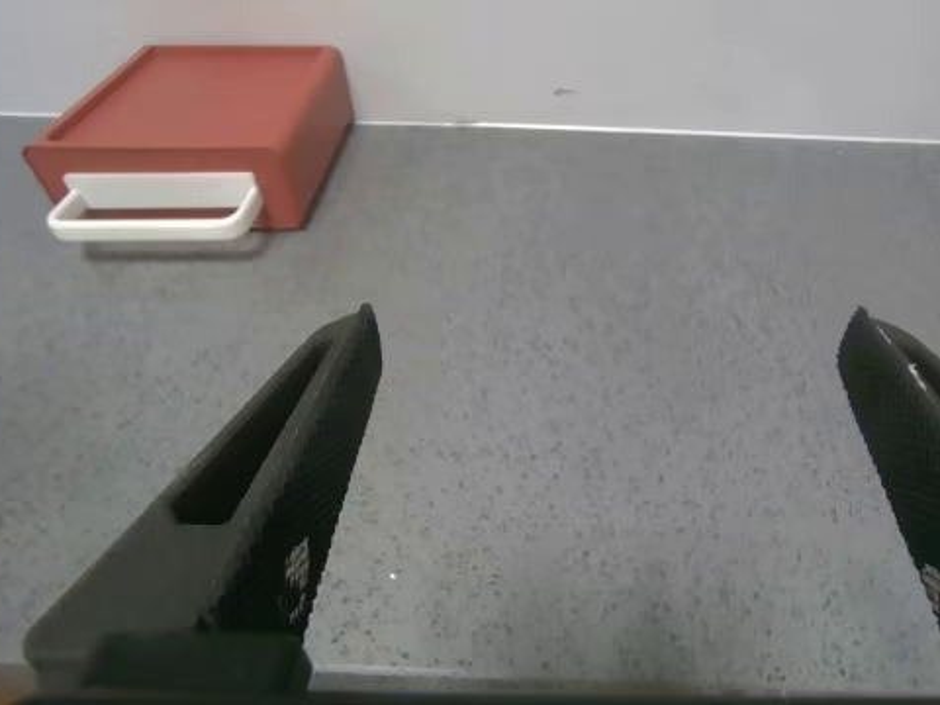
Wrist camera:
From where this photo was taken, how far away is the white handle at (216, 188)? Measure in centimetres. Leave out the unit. 50.4
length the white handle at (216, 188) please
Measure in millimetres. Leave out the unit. 156
